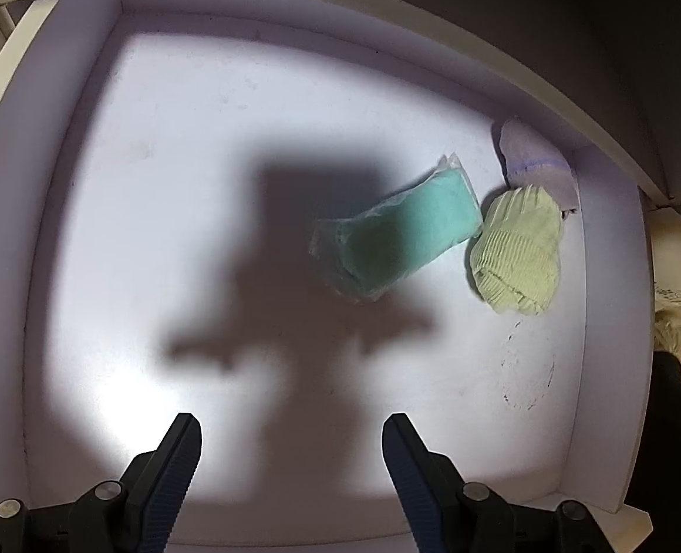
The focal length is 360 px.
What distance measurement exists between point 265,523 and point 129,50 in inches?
12.78

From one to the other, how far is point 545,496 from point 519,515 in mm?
309

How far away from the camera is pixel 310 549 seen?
19.2 centimetres

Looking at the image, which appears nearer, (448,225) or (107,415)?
(107,415)

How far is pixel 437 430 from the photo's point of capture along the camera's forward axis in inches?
8.93

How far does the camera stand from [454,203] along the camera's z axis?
0.23 meters

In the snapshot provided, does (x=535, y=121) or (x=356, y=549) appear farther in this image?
(x=535, y=121)

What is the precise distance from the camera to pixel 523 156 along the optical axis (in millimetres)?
256

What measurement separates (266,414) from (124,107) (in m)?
0.21

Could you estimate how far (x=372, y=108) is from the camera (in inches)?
9.01

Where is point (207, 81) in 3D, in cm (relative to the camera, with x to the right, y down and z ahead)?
(-7.8, -12.6, 19.4)

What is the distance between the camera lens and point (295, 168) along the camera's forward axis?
206mm

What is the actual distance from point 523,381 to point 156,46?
14.32 inches

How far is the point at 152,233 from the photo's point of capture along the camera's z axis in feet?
0.58

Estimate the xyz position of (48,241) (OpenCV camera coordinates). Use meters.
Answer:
(-0.164, -0.026, 0.156)

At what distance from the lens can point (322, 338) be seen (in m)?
0.20

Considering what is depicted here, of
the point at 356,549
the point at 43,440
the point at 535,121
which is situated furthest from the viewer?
the point at 535,121
